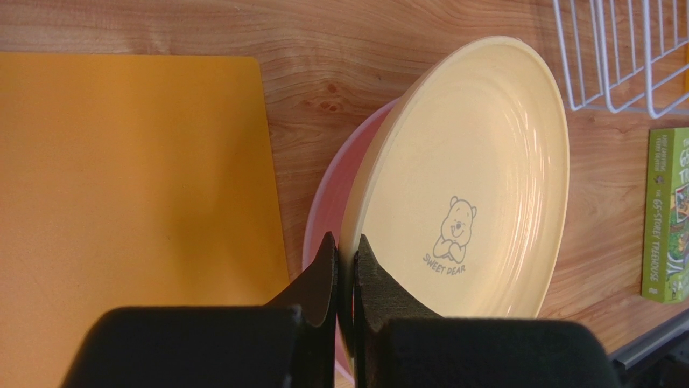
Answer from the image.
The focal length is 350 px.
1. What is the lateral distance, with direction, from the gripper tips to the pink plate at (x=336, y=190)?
0.6 cm left
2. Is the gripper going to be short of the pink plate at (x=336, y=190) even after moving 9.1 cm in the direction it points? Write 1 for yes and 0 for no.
0
